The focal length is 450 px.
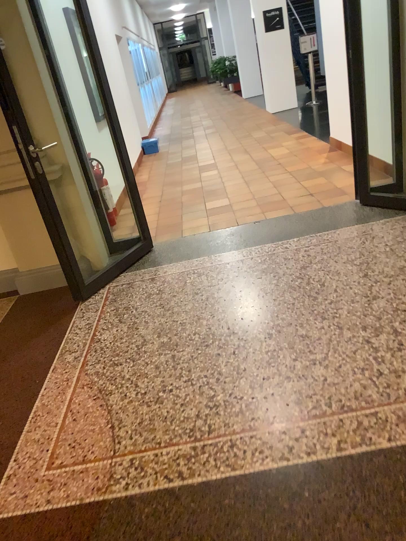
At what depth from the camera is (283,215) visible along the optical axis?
3.86m

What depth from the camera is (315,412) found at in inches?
70.1

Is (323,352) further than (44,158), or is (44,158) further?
(44,158)

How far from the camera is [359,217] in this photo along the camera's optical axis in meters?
3.50

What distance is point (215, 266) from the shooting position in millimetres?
3209

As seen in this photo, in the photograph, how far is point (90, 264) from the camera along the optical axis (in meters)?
3.47

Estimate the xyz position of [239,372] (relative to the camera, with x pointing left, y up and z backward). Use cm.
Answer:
(-17, -50, -210)

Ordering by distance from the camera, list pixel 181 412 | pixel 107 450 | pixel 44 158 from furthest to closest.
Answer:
pixel 44 158 → pixel 181 412 → pixel 107 450

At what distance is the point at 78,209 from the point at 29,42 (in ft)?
3.80

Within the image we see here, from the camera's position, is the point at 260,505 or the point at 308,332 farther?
the point at 308,332

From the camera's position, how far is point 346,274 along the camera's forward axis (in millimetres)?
2717

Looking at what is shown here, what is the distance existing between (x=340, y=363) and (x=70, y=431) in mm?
1227

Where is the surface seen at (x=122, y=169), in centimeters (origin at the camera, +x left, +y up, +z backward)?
(60, 73, -342)

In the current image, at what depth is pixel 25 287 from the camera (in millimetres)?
3506

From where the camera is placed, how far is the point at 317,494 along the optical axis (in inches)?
57.3

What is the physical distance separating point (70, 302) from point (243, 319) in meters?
1.35

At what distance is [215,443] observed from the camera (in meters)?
1.73

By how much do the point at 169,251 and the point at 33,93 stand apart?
149cm

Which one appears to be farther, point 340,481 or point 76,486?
point 76,486

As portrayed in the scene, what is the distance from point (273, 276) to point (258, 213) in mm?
1272

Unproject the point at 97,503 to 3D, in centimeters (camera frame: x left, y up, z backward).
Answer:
(37, -85, -160)

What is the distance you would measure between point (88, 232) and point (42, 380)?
4.71ft

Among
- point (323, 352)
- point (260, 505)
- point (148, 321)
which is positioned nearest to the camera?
point (260, 505)
